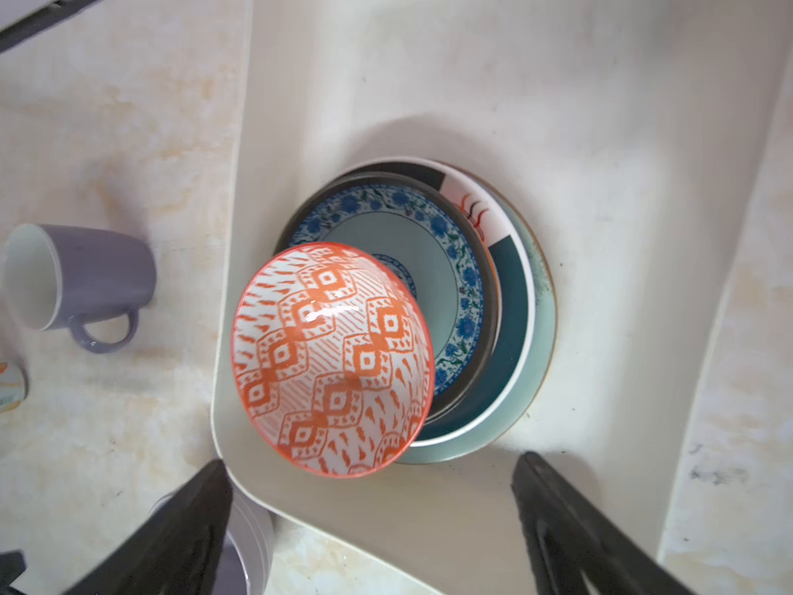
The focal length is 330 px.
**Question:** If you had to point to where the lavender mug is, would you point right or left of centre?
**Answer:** Left

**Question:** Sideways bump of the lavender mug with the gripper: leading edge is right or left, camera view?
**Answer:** Left

